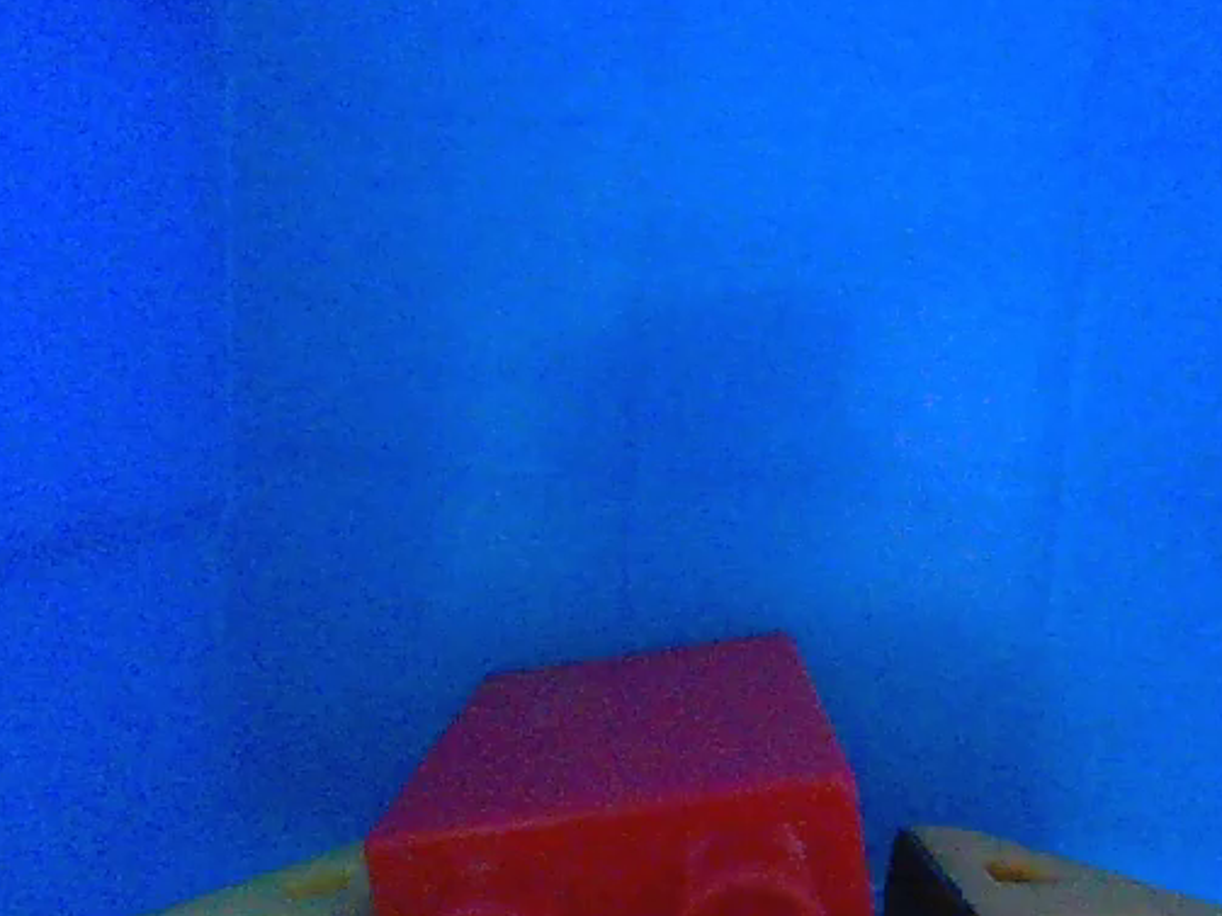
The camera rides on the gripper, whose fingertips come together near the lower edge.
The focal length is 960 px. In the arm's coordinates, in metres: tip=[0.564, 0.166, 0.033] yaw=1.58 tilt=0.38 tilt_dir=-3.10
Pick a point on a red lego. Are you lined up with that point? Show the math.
Red lego: pixel (625, 912)
Spot straight below the gripper: (664, 883)
Error right in the picture ≈ -0.003 m
Error up in the picture ≈ 0.012 m (measured parallel to the ground, though from here the point appears below the landing spot)
Picture right, in the arm's axes = (cos(yaw), sin(yaw)) = (cos(1.58), sin(1.58)) = (-0.009, 1.000)
Picture up, in the arm's axes = (-sin(yaw), cos(yaw)) = (-1.000, -0.009)
Move = error right × picture right + error up × picture up = -0.003 × (-0.009, 1.000) + 0.012 × (-1.000, -0.009) = (-0.012, -0.003) m
New position = tip + move = (0.564, 0.166) + (-0.012, -0.003) = (0.552, 0.163) m
Distance to move = √((-0.012)² + (-0.003)²) = 0.012 m
Lined up (within 0.02 m)? 0.012 < 0.02, so yes
